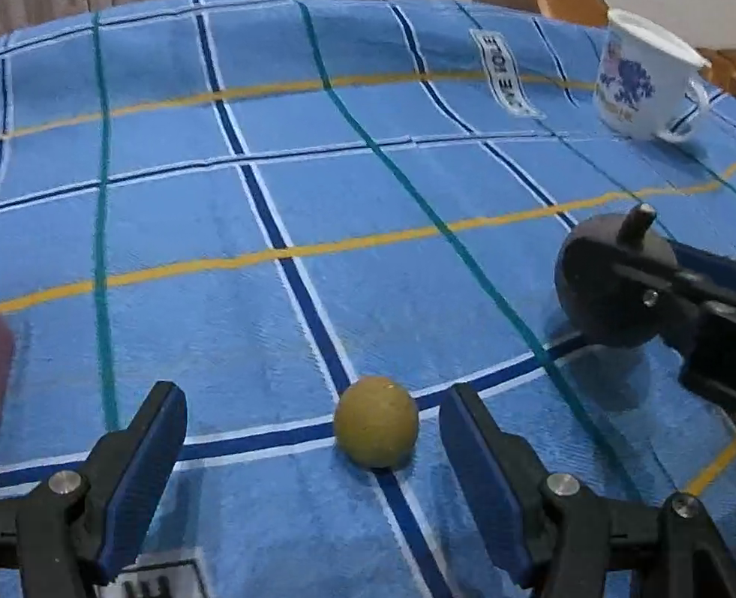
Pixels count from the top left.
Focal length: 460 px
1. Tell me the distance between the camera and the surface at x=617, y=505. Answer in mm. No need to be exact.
Approximately 77 millimetres.
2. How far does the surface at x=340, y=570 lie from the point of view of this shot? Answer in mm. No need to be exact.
Approximately 113 millimetres.
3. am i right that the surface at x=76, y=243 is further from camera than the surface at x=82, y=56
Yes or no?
No.
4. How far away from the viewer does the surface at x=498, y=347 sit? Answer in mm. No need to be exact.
Approximately 173 millimetres.
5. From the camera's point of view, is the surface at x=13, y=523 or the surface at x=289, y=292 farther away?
The surface at x=289, y=292.
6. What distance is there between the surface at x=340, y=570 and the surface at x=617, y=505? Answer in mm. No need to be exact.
Approximately 76 millimetres.
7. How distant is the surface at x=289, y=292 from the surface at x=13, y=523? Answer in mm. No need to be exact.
Approximately 131 millimetres.
